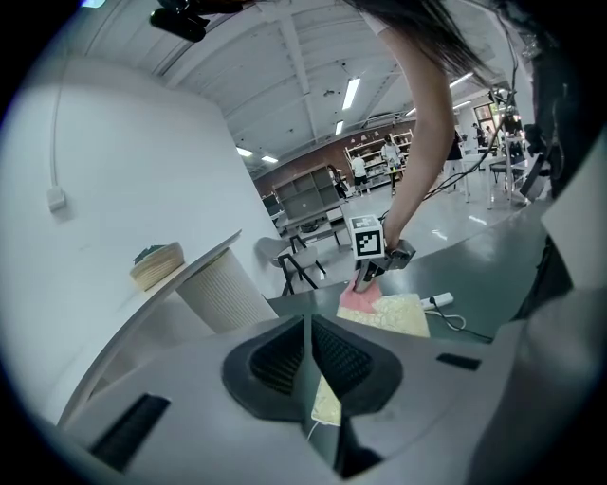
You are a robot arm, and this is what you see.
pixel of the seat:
(x=401, y=314)
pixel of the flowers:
No flowers in view.
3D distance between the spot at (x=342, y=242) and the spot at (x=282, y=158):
4.49 metres.
